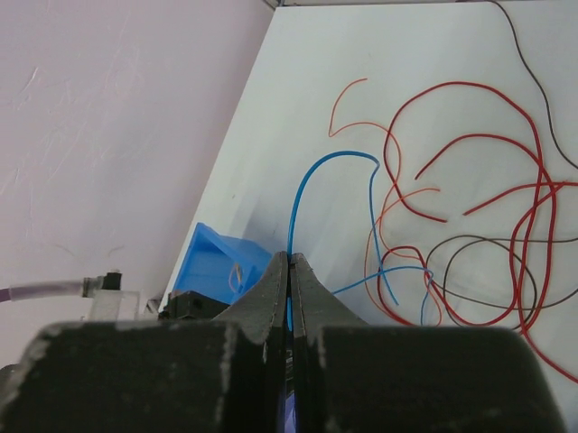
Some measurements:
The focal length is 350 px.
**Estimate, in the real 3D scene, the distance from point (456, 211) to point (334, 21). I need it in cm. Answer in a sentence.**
The distance from point (456, 211) to point (334, 21) is 38.6 cm.

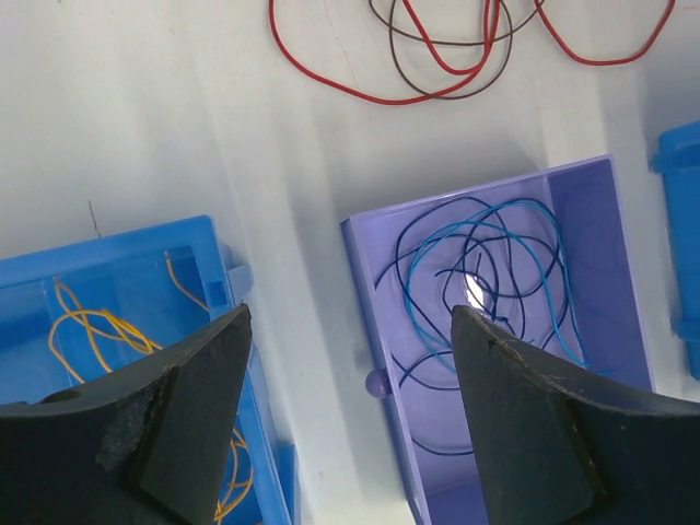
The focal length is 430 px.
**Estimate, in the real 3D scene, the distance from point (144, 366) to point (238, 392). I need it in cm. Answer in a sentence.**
The distance from point (144, 366) to point (238, 392) is 4.6 cm.

